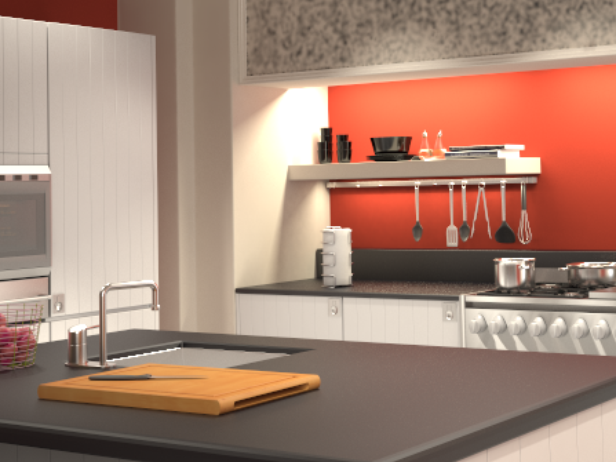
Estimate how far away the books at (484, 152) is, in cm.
628.7
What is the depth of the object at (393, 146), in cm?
664.4
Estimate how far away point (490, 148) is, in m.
6.285
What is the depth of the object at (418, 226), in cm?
662.2
